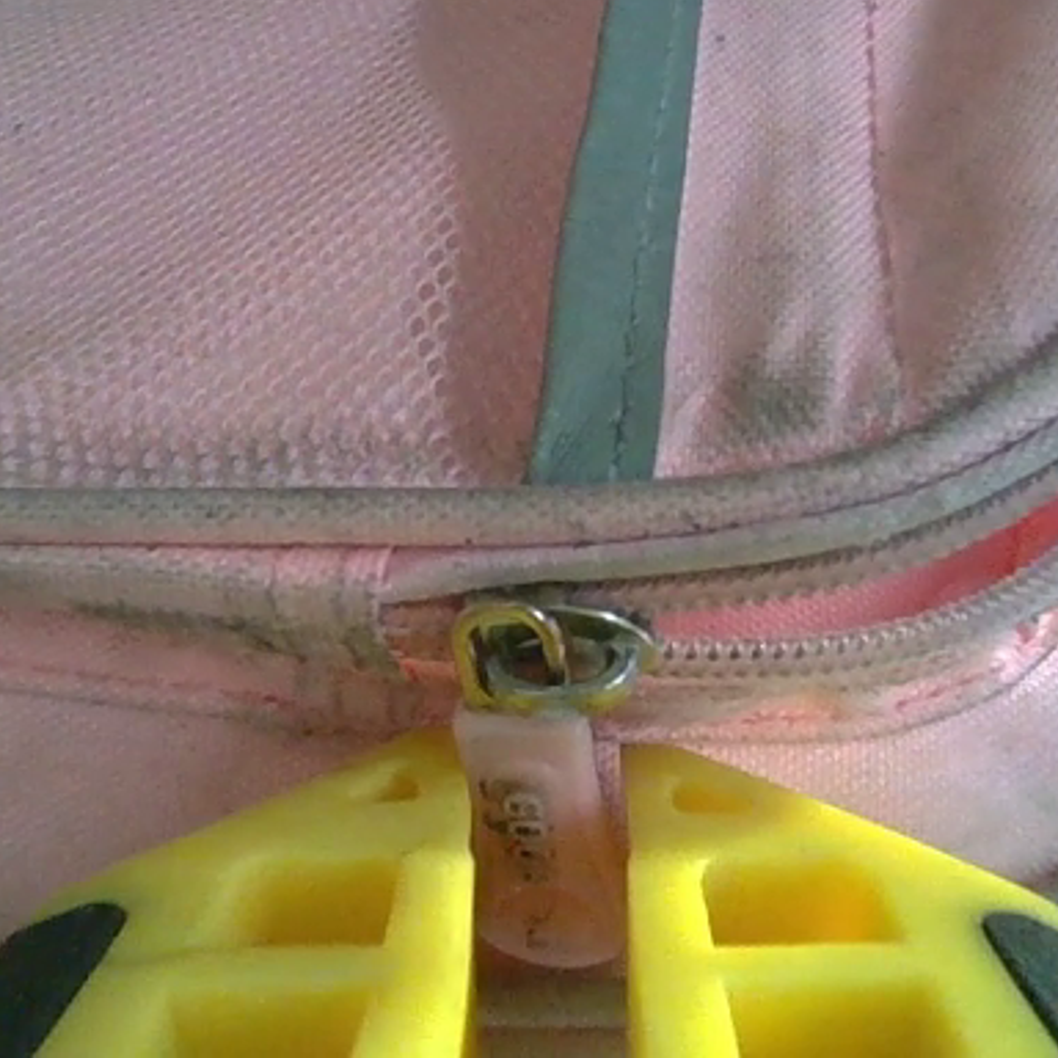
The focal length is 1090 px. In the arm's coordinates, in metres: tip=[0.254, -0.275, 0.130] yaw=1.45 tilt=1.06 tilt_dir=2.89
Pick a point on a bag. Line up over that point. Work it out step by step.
Bag: at (657, 196)
Spot straight below the gripper: (543, 799)
Error right in the picture ≈ 0.004 m
Error up in the picture ≈ 0.047 m
Picture right, in the arm's axes = (cos(yaw), sin(yaw)) = (cos(1.45), sin(1.45)) = (0.121, 0.993)
Picture up, in the arm's axes = (-sin(yaw), cos(yaw)) = (-0.993, 0.121)
Move = error right × picture right + error up × picture up = 0.004 × (0.121, 0.993) + 0.047 × (-0.993, 0.121) = (-0.046, 0.010) m
New position = tip + move = (0.254, -0.275) + (-0.046, 0.010) = (0.208, -0.265) m
Distance to move = √((-0.046)² + 0.010²) = 0.047 m
Lined up already (within 0.02 m)? 0.047 ≥ 0.02, so no
